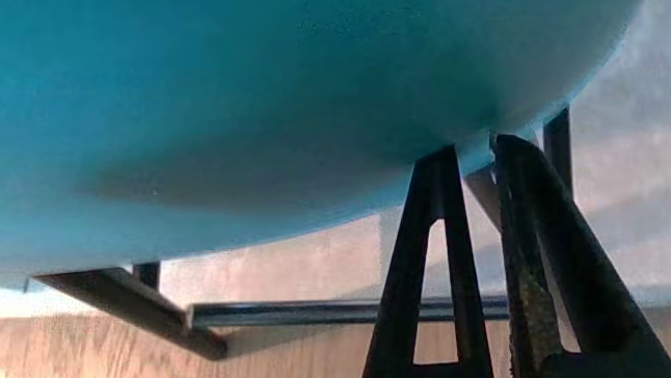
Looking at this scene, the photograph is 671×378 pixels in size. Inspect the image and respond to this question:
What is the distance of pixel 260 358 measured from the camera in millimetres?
756

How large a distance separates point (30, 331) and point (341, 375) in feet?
1.261

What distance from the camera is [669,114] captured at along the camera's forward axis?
0.687m

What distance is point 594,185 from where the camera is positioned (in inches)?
27.28

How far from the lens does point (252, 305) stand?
627 millimetres

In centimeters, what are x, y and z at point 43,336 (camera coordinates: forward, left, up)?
(84.4, 33.6, -17.3)

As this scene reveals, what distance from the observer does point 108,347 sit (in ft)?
2.673

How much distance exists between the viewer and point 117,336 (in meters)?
0.811

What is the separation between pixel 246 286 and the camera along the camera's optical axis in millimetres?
780

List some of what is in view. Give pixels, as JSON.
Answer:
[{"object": "teal stool", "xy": [181, 9]}]

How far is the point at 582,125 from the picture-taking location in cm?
71.5

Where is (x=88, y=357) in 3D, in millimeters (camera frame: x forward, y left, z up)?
(819, 277, -193)
